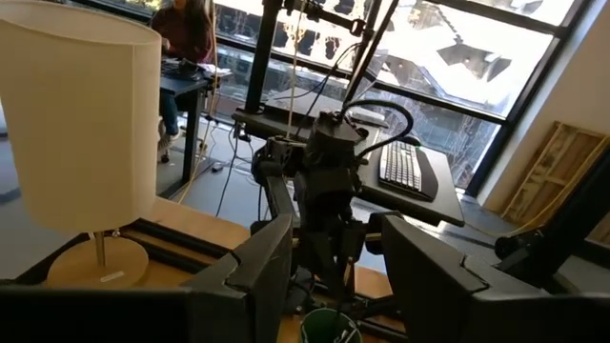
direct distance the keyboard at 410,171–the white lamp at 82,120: 95 centimetres
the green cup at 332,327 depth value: 43 centimetres
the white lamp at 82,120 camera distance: 32 centimetres
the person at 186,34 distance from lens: 213 centimetres
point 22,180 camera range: 37 centimetres
